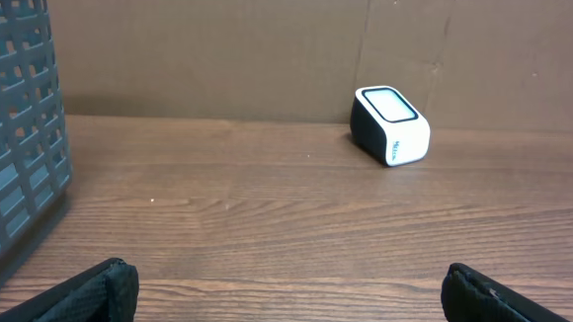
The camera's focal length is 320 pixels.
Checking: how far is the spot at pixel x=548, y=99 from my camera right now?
About 62.8cm
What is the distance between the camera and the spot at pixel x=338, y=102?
About 62.3cm
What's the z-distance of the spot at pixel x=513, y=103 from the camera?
About 63.1cm
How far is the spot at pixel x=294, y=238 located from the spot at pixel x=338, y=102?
About 35.3cm
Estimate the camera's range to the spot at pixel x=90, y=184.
About 41.3cm
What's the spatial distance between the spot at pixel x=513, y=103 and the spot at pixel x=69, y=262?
About 76.4cm
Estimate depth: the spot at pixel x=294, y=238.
About 34.5cm
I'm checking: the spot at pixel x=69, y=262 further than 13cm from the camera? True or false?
True
